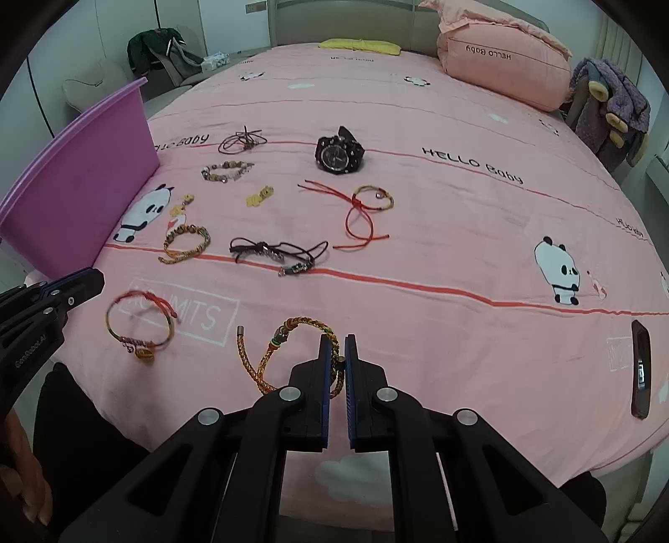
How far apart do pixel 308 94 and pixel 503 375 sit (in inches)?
27.03

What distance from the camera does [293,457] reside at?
0.158 m

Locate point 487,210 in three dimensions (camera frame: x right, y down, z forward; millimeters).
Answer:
(202, -100, 291)

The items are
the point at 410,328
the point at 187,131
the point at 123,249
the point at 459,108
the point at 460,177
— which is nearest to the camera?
the point at 410,328

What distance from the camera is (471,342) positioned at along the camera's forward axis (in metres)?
0.197

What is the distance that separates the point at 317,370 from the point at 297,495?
0.139 metres

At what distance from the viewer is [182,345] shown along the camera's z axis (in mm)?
198

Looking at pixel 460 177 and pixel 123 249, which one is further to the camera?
pixel 460 177

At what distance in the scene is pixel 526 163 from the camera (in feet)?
1.258

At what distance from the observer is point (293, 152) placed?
1.153 ft

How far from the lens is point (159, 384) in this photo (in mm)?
180

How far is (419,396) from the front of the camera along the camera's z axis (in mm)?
177

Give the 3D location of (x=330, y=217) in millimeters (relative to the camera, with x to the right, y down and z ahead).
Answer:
(-6, -73, 270)

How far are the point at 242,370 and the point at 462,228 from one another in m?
0.270

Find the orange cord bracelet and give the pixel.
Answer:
[139, 321]

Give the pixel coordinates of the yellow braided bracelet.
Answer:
[289,351]

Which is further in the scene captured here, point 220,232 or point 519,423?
point 220,232

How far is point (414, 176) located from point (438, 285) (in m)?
0.176

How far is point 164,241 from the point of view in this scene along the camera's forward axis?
25.9 centimetres
